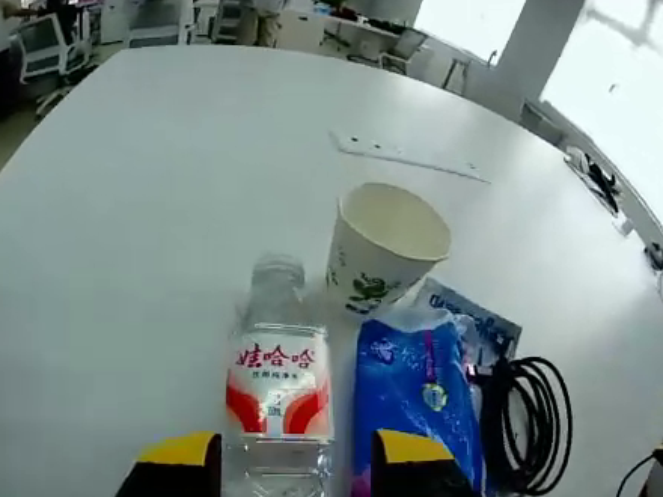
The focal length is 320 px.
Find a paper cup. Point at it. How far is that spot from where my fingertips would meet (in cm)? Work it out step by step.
Where the fingertips would meet: pixel (289, 417), depth ≈ 12.4 cm
Paper cup: pixel (392, 237), depth ≈ 19.4 cm
Ahead = object depth - fingertip depth = 19.4 - 12.4 = 7.0 cm
Right of the fingertips ≈ 6.4 cm
Down from the fingertips ≈ -8.7 cm
Distance = √(ahead² + right² + down²) = √(7.0² + 6.4² + (-8.7)²) = 12.9 cm
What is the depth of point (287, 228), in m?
0.268
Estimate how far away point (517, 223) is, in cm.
38.5
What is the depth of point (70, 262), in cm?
20.5
